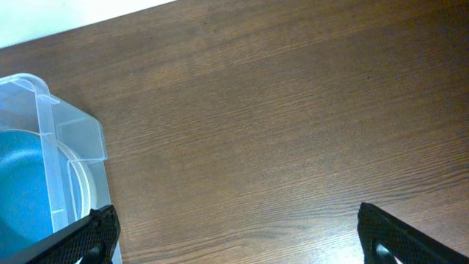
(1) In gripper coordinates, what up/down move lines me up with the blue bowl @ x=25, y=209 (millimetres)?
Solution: down by 171 millimetres
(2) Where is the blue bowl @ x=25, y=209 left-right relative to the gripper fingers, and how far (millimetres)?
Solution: left by 298 millimetres
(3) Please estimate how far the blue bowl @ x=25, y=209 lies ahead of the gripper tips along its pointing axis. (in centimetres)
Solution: about 18.7 centimetres
